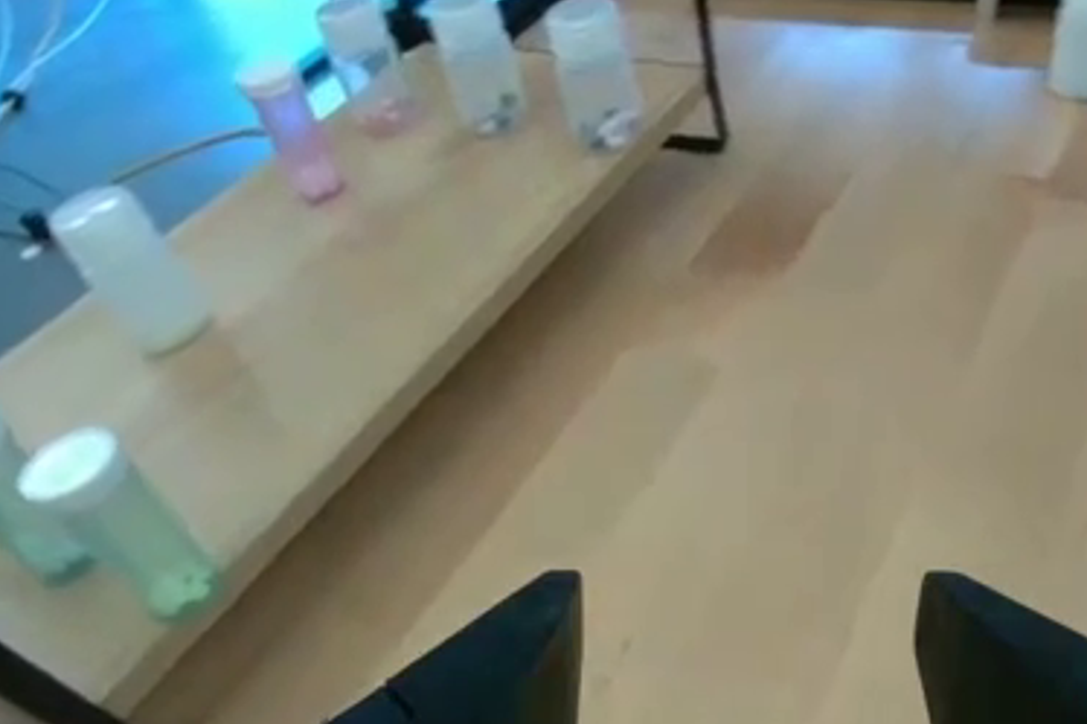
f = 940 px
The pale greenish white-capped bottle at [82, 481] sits 25.1 centimetres from the camera.
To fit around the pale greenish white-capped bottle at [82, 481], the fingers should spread 2.4 centimetres.
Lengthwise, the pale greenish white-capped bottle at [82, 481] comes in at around 6.8 centimetres.
